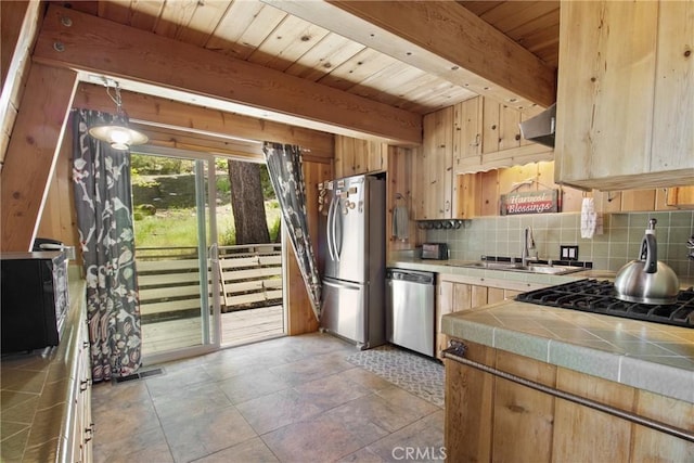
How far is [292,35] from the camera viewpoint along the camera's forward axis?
200cm

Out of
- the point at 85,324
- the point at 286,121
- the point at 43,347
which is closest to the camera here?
the point at 43,347

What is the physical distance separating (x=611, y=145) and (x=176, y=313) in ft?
11.7

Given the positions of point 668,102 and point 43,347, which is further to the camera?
point 43,347

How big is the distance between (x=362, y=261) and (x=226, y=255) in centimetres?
282

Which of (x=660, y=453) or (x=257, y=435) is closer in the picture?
(x=660, y=453)

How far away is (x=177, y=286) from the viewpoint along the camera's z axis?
3.25 meters

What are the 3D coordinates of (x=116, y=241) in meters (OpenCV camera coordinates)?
(-1.93, 0.08, 2.74)

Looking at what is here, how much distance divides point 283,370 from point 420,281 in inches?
59.1

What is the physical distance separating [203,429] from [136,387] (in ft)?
3.12

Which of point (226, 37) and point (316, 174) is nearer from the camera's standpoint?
point (226, 37)

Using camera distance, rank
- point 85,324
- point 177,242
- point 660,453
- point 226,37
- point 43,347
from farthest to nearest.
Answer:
point 177,242
point 226,37
point 85,324
point 43,347
point 660,453

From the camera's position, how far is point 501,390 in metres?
1.11

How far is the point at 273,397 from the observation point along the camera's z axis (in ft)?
8.14

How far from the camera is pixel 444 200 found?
328cm

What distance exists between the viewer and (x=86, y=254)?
103 inches

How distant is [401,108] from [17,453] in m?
3.33

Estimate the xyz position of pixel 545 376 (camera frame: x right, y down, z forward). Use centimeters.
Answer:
(62, 45, 101)

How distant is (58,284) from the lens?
1213 mm

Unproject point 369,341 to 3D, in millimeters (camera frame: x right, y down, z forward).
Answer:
(233, 1146, 3412)

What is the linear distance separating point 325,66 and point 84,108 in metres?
1.97

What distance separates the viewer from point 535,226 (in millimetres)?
2924

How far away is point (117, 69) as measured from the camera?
6.10 feet
